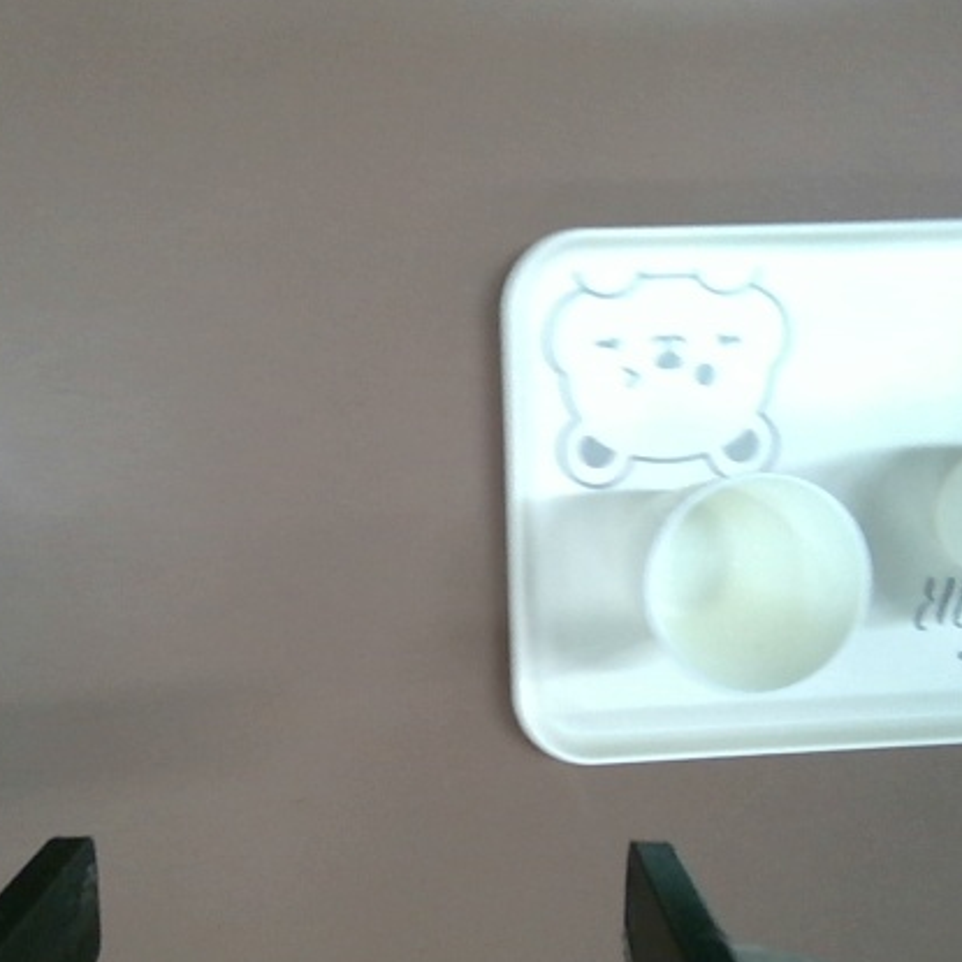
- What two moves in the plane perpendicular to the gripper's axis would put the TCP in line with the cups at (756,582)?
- Go 156 millimeters right and 28 millimeters up.
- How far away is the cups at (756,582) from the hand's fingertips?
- About 276 millimeters straight-line.
